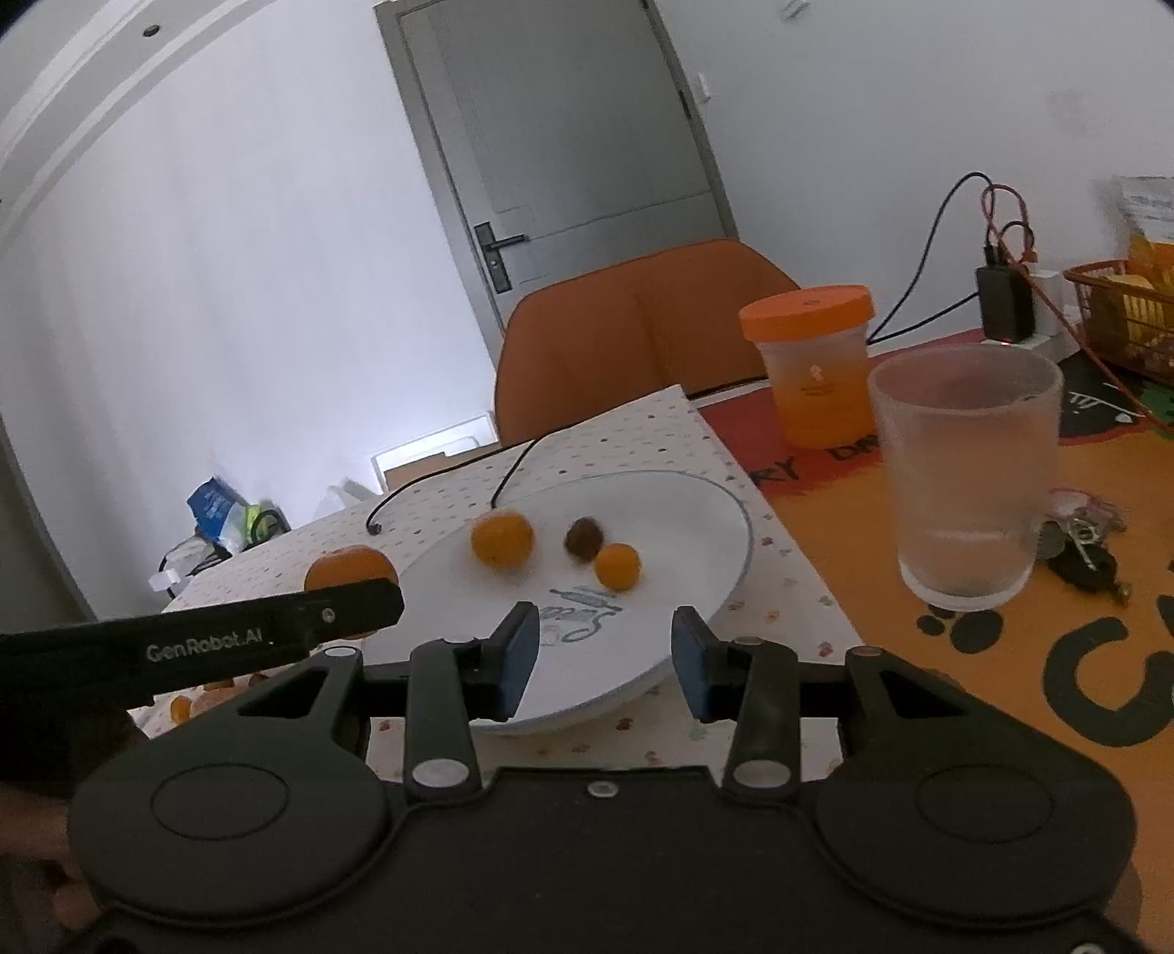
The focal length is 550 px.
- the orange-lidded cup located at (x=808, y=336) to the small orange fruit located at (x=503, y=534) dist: 23.7 cm
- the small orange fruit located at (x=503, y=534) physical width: 3.9 cm
